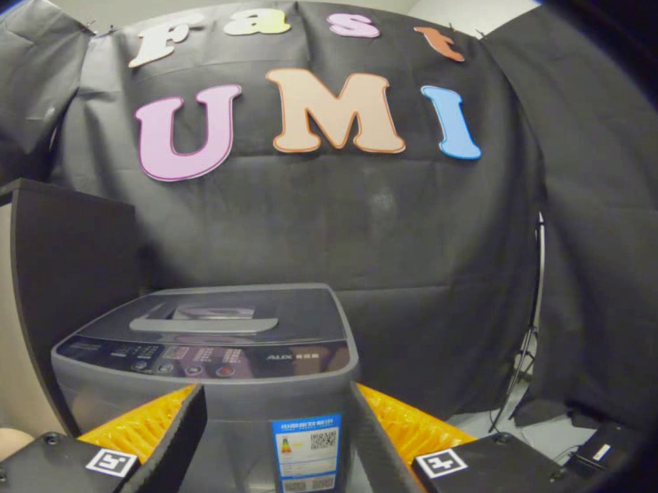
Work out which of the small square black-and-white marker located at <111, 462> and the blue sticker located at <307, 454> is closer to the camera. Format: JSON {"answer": "small square black-and-white marker"}
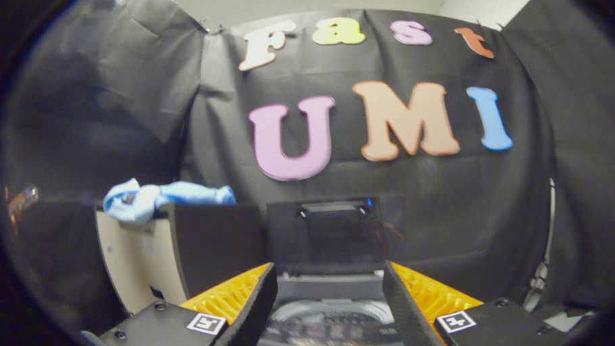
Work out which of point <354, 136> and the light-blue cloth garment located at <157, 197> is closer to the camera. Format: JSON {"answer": "light-blue cloth garment located at <157, 197>"}
